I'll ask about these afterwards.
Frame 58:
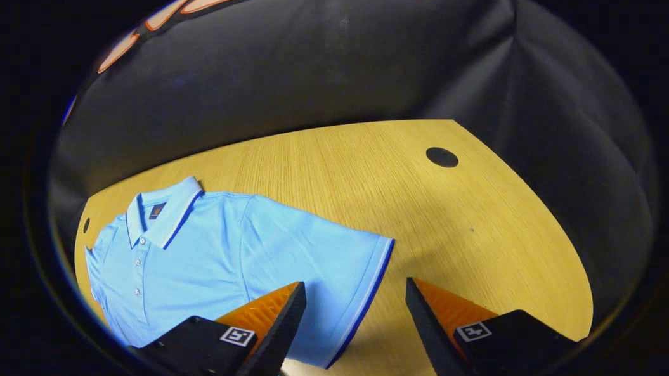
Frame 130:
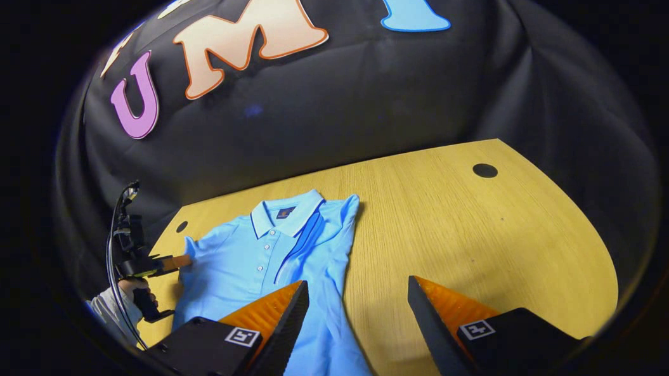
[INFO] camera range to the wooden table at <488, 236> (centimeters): 22.2
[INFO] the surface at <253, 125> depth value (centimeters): 43.5
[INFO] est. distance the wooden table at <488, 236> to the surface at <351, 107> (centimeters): 38.6
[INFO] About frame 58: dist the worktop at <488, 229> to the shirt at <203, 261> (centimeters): 30.7
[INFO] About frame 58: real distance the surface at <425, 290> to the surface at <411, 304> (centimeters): 1.6
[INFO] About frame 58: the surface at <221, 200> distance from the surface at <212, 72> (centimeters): 22.8
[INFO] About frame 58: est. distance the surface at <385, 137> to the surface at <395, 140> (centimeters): 1.6
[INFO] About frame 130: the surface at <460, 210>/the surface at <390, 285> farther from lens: surface at <460, 210>
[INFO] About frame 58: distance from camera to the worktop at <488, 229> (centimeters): 17.4
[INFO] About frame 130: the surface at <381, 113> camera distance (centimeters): 42.1
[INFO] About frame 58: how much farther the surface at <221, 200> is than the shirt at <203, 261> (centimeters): 6.0
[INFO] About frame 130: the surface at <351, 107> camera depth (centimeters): 41.2
